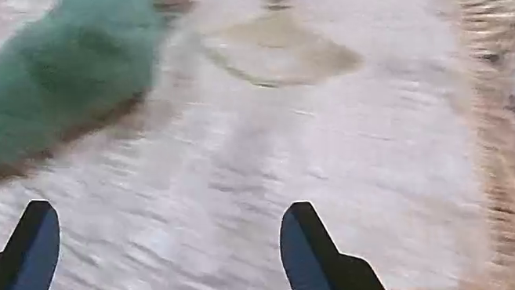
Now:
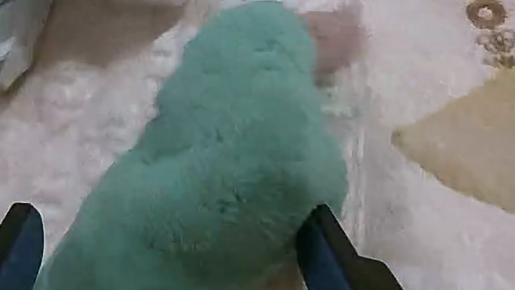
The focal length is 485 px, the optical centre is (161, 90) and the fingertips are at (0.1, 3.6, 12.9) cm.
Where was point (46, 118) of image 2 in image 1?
out of view
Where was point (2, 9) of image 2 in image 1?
out of view
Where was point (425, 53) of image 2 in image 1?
out of view
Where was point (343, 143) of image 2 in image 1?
[163, 40]
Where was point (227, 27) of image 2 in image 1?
out of view
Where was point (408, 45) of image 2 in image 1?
out of view
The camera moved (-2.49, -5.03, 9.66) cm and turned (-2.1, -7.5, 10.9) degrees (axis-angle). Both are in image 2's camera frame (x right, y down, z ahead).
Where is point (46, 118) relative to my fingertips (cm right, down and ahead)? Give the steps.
Same point in image 1: out of view, so can't triangulate
Estimated depth ≈ 19.8 cm
Right of the camera = (x - centre x) * depth / focal length = (46 - 161) * 19.8 / 485 = -4.7 cm
Down from the camera = (y - centre y) * depth / focal length = (118 - 90) * 19.8 / 485 = 1.1 cm
From the fingertips = (right, down, depth) - fingertips = (-4.7, 1.1, 19.8) - (0.1, 3.6, 12.9) = (-4.8, -2.5, 6.9) cm
Between the fingers? no
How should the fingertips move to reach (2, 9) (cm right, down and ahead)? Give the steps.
Same point in image 1: out of view, so can't triangulate
Estimated depth ≈ 21.3 cm
Right of the camera ≈ -7.3 cm
Down from the camera ≈ -3.7 cm
From the fingertips = (right, down, depth) - fingertips = (-7.3, -3.7, 21.3) - (0.1, 3.6, 12.9) = (-7.4, -7.3, 8.4) cm
Between the fingers? no
